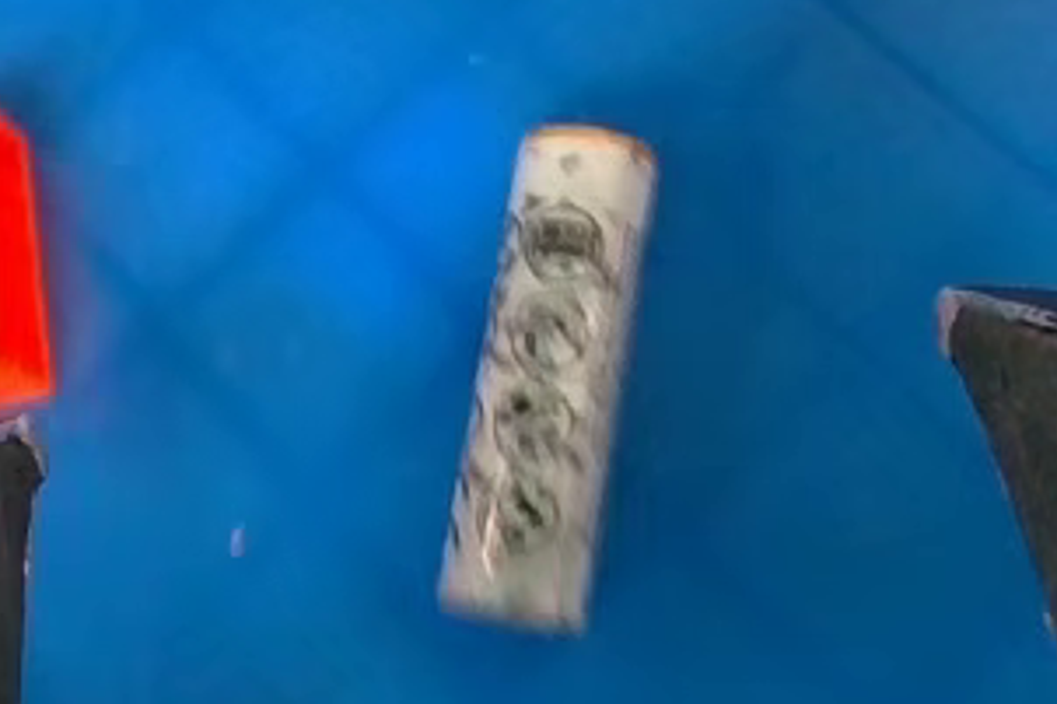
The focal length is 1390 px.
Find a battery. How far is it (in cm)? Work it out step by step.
Pixel: (540, 376)
Endpoints: (508, 623), (589, 126)
Size in pixels = √((589 − 508)² + (623 − 126)²) = 504 px
Physical size ≈ 4.8 cm
Depth = focal length × physical size ÷ size in pixels = 1390 × 4.8 ÷ 504 = 13.2 cm
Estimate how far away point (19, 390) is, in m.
0.143
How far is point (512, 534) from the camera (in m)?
0.126
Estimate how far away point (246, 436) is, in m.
0.143
